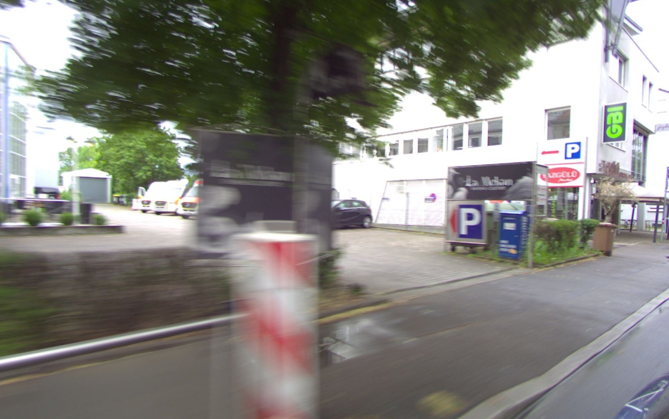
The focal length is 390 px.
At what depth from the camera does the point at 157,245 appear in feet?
12.7

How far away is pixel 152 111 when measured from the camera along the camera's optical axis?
626cm

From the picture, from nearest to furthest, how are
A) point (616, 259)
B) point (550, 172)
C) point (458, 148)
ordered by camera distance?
point (616, 259)
point (550, 172)
point (458, 148)

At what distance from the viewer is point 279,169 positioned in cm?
465

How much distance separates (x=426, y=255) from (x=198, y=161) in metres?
7.64

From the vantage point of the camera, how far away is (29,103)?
195 inches

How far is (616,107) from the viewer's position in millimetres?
18570

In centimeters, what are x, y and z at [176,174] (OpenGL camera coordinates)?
(-183, 39, -444)

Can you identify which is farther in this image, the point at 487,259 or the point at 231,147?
the point at 487,259

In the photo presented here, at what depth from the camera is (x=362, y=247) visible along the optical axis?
475 inches

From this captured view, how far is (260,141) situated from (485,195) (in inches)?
309

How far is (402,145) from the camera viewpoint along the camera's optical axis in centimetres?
3340

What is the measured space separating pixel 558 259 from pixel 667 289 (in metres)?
2.78

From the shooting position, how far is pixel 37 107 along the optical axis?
466 cm

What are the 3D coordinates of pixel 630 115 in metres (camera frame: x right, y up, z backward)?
(16.36, 4.99, -21.85)

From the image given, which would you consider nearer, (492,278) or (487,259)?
(492,278)

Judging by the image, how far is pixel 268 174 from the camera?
4625 mm

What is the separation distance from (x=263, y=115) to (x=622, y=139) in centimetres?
1989

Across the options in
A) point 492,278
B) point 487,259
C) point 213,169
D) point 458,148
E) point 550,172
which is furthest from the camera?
point 458,148

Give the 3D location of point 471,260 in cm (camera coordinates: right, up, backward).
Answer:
(355, -127, -1017)

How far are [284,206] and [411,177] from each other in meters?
22.8

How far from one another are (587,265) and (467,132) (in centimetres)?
1494

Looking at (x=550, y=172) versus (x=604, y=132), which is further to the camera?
(x=604, y=132)
